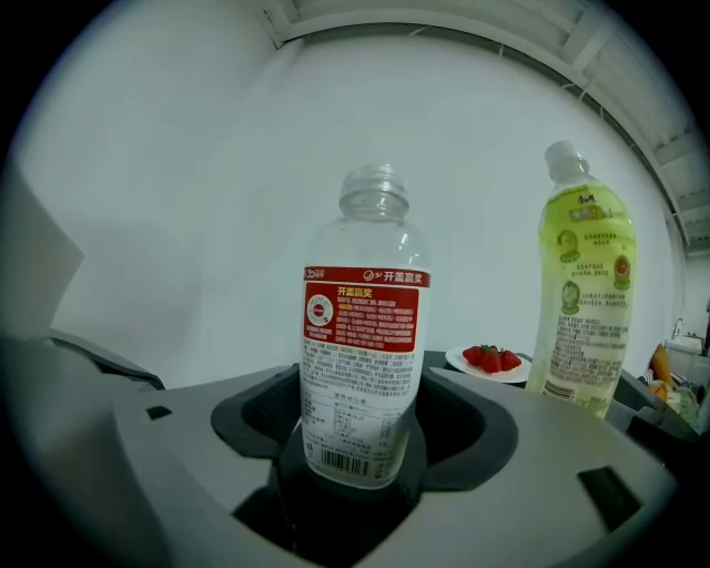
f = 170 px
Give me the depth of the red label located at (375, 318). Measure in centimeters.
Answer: 7.4 centimeters.
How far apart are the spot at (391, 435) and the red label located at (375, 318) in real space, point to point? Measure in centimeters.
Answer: 6.7 centimeters.
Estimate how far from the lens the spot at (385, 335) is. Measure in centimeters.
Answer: 7.3 centimeters.
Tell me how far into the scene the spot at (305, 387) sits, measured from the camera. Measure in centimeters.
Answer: 8.4 centimeters.
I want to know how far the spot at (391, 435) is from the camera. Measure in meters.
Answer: 0.072 meters.
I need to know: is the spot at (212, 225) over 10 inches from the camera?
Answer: Yes.
